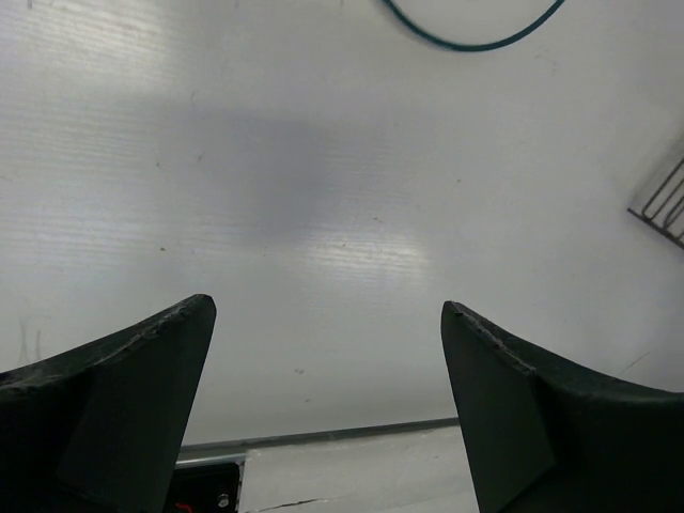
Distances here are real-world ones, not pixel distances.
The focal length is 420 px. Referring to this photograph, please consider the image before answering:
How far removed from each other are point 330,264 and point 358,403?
17.1 centimetres

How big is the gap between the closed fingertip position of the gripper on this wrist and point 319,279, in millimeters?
204

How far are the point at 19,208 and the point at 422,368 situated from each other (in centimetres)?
36.9

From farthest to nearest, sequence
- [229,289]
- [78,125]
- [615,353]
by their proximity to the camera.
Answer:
[615,353] → [229,289] → [78,125]

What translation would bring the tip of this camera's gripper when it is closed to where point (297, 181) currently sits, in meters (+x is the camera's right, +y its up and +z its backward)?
(-0.027, 0.075, -0.160)

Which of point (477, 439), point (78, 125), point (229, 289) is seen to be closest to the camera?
point (477, 439)

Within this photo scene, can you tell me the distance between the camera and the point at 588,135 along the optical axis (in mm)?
371

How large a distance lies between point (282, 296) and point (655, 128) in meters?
0.381

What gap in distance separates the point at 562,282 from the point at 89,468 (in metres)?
0.467

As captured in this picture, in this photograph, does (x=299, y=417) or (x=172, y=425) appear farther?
(x=299, y=417)

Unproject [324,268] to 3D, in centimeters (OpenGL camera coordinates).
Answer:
(-1.5, -0.7, -35.0)

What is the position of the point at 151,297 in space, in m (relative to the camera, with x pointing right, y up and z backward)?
(-0.144, -0.028, -0.315)

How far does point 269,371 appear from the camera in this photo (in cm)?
38.1

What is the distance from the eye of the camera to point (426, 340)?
16.70 inches

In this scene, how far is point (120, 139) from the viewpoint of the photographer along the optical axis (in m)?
0.262

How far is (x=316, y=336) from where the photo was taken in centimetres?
37.9

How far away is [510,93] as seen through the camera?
330 millimetres

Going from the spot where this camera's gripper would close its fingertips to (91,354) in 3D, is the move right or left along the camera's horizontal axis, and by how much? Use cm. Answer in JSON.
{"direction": "left", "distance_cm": 4.9}

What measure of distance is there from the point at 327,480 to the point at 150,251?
1.079ft

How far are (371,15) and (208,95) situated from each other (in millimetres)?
118

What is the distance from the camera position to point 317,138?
0.300 m

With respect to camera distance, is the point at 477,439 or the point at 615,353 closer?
the point at 477,439

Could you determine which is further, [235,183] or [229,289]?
[229,289]

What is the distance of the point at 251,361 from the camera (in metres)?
0.370

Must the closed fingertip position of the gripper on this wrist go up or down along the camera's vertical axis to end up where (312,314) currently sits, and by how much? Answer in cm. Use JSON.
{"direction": "down", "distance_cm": 3.1}

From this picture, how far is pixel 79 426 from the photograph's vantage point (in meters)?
0.076

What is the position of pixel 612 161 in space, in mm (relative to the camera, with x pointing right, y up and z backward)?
(257, 93, -394)
